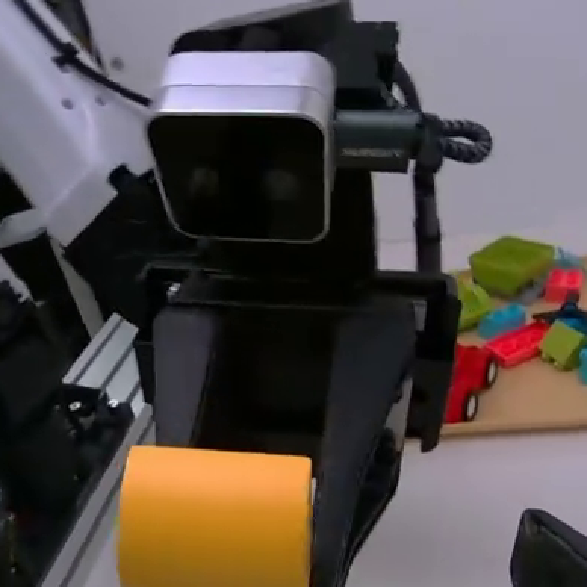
* **approach-axis distance from the gripper tips to the car @ [474, 365]:** 36.4 cm
* **the curved yellow block depth value:** 9.5 cm
* **fingers-to-curved yellow block vertical offset, tool frame:** up 0.3 cm
